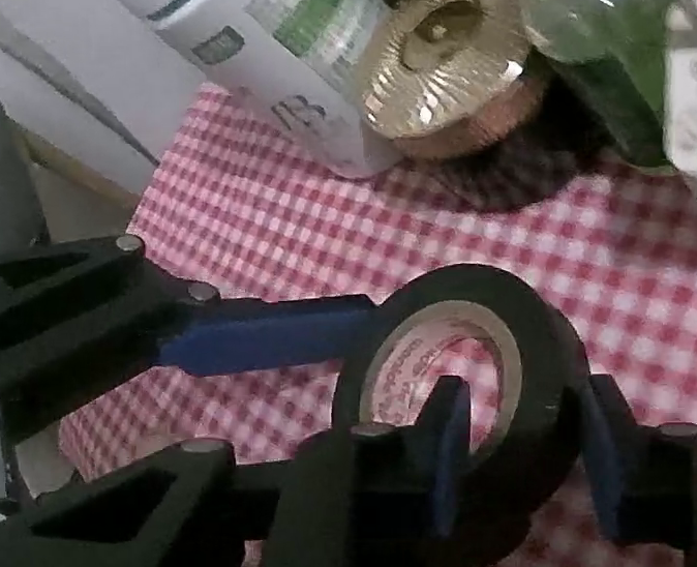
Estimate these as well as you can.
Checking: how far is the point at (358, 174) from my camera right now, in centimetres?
It's 24.8 centimetres away.
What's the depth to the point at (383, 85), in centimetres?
Looks like 20.0 centimetres.
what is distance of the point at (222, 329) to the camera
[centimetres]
18.5 centimetres from the camera.
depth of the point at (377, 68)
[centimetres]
About 20.5 centimetres from the camera.
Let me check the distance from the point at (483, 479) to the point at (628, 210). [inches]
They're about 3.3 inches apart.
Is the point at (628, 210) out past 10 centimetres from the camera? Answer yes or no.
Yes.
